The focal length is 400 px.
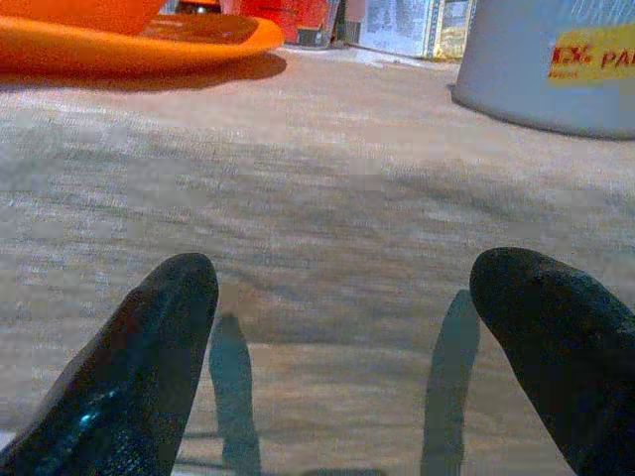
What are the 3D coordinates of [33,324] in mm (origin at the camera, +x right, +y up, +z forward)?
(-92, -30, 127)

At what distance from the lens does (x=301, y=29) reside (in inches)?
13.78

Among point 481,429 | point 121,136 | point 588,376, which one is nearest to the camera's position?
point 588,376

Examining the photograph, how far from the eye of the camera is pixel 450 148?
0.111 m

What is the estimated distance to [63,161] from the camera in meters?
0.105

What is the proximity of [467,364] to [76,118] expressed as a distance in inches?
5.55

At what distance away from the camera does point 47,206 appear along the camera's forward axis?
0.110 m

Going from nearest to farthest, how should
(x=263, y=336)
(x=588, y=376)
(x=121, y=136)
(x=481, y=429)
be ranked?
(x=588, y=376) → (x=121, y=136) → (x=263, y=336) → (x=481, y=429)

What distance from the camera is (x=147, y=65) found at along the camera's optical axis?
130 mm

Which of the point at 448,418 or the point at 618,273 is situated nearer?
the point at 618,273

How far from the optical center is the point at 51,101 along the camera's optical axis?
0.106 m

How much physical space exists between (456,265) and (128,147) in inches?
3.81

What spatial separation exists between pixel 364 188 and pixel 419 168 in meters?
0.015

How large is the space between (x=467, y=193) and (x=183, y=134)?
7.7 centimetres

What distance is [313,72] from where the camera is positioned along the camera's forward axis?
0.205 metres

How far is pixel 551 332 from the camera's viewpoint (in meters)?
0.072

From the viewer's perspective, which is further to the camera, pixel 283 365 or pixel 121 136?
pixel 283 365

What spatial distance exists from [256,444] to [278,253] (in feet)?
0.318

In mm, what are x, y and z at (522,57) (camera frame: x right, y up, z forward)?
(73, 63, 140)

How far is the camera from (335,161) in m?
0.104

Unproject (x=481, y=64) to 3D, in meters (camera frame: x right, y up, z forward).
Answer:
(0.064, 0.066, 0.155)

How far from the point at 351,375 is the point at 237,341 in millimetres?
42

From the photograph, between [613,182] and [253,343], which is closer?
[613,182]
